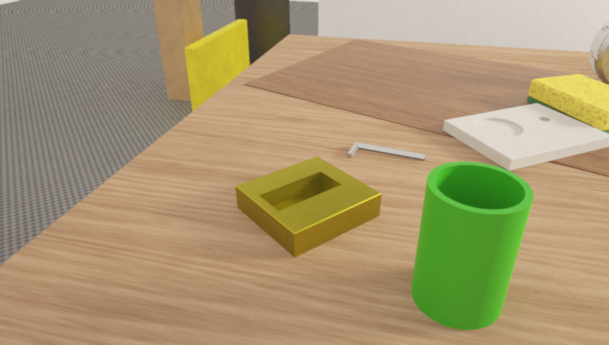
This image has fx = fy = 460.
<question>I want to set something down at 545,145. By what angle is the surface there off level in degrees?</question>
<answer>0°.</answer>
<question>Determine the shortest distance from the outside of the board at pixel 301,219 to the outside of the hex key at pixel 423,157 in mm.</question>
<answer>38mm.</answer>
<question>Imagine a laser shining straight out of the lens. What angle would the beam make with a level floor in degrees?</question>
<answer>30°.</answer>
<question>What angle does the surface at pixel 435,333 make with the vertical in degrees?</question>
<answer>90°.</answer>
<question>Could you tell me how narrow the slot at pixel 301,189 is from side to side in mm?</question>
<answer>22mm.</answer>
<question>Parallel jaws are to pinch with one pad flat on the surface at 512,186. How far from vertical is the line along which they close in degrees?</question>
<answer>90°.</answer>
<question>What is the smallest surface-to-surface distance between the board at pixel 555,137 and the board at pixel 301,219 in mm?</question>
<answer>120mm.</answer>
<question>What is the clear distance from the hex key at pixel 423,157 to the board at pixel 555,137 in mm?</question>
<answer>45mm.</answer>
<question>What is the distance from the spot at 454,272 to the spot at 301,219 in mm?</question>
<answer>94mm.</answer>
